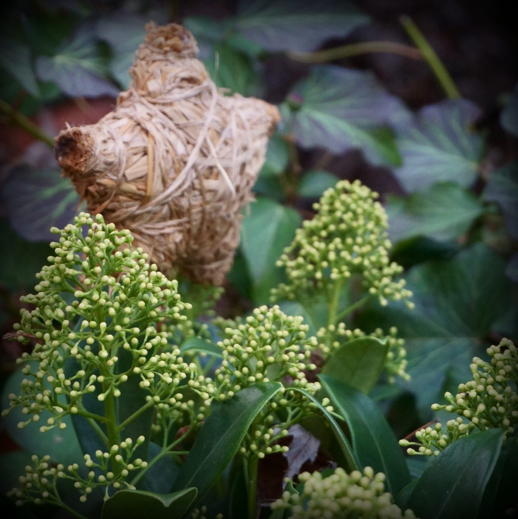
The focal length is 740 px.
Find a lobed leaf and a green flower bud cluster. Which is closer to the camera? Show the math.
Lobed leaf: pixel (343, 111), depth: about 34.7 cm
Green flower bud cluster: pixel (268, 363), depth: about 21.6 cm
Depths: 21.6 < 34.7
Closer to the camera: green flower bud cluster
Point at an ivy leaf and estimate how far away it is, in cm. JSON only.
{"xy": [446, 318], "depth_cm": 31.1}
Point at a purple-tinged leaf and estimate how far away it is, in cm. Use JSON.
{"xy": [300, 449], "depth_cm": 23.0}
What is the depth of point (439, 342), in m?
0.306
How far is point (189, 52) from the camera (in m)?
0.253
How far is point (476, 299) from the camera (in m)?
0.310
